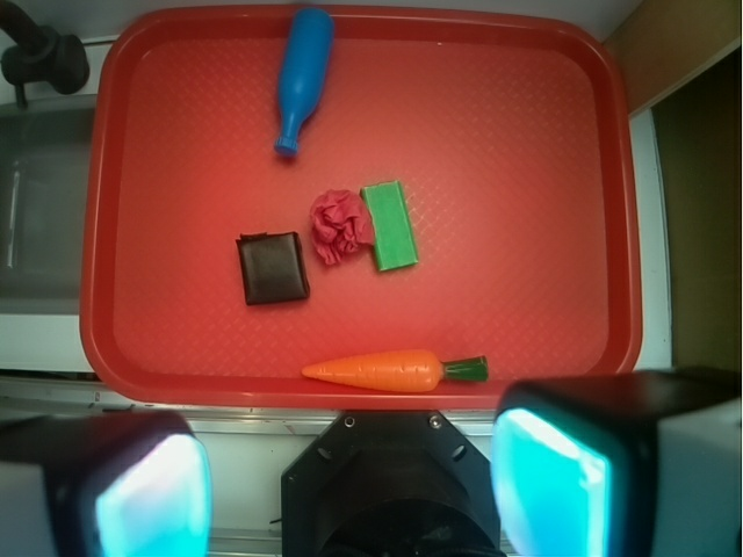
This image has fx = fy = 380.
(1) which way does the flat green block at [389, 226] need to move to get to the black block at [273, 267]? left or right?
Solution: Left.
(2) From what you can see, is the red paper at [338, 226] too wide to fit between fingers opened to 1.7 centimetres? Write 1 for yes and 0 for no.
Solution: 1
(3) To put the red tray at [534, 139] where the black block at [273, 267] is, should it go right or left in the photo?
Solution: Left.
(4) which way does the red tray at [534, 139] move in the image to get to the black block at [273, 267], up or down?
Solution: Down.
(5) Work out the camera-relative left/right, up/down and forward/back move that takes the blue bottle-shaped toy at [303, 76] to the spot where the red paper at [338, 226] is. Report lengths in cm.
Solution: Right by 2.5 centimetres, down by 11.0 centimetres and back by 1.8 centimetres.
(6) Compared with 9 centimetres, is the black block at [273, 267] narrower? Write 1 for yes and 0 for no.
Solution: 1
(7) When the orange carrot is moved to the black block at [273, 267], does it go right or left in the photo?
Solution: Left.
